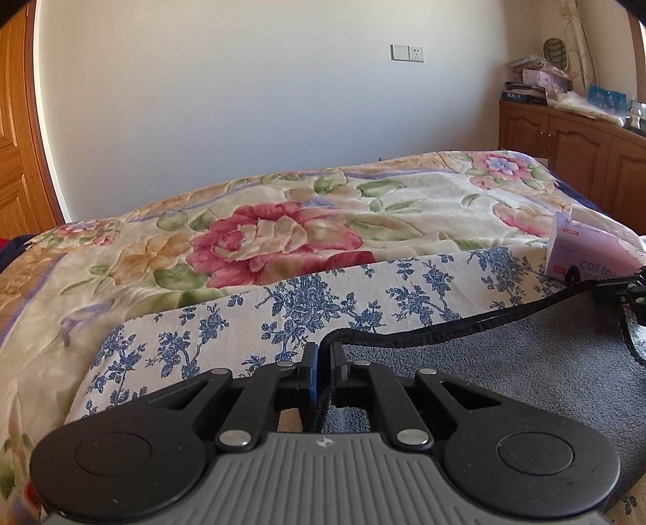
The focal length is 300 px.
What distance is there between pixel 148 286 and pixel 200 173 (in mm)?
1153

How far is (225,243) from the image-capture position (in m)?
0.459

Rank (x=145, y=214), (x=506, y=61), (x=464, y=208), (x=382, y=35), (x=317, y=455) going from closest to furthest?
(x=317, y=455) → (x=464, y=208) → (x=145, y=214) → (x=382, y=35) → (x=506, y=61)

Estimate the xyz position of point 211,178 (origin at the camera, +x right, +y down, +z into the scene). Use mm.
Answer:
(-568, -502, 1358)

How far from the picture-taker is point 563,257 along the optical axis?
0.257 metres

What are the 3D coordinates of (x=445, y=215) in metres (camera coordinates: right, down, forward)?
(0.201, -0.108, 0.473)

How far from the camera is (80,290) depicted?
369 millimetres

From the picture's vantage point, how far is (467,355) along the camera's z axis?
199 mm

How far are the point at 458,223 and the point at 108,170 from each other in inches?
63.77

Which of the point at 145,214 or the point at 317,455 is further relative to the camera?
the point at 145,214

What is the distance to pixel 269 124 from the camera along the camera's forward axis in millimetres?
1269

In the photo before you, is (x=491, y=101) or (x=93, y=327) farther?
(x=491, y=101)

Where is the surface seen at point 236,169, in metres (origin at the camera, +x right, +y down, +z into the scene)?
(-0.438, -0.540, 1.359)

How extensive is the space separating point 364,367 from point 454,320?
17.8 cm

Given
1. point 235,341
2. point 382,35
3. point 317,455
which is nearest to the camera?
point 317,455

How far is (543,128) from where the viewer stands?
3.506ft

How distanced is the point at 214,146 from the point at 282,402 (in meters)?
1.458

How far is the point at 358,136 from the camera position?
1.371m

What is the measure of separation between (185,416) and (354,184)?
23.94 inches

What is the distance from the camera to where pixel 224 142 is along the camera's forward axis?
127.2cm

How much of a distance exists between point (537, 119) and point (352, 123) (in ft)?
3.224

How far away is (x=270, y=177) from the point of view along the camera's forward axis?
2.171 ft
